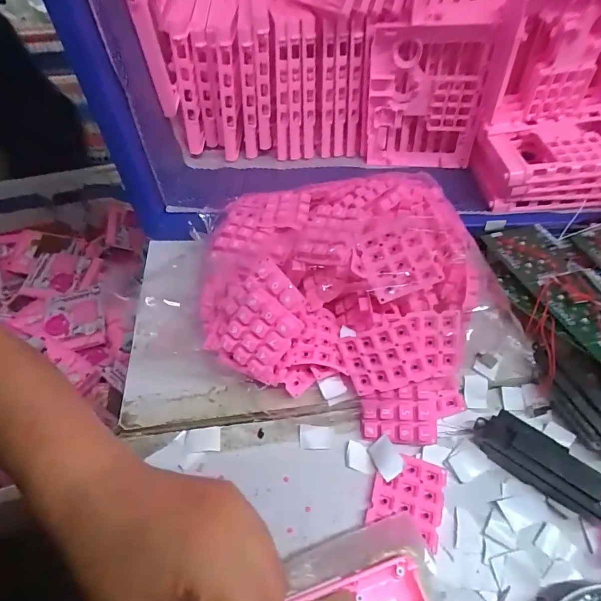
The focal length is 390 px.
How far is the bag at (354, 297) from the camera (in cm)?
35.1
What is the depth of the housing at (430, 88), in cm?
48.0
